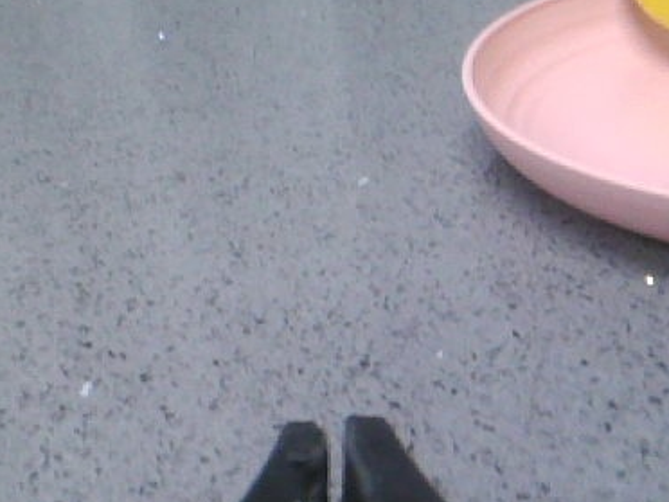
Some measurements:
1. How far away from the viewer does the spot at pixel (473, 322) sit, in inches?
9.0 inches.
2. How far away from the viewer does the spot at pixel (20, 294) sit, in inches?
10.3 inches.
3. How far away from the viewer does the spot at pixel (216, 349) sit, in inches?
9.0 inches.
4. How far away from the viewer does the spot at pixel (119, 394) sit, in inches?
8.5 inches.
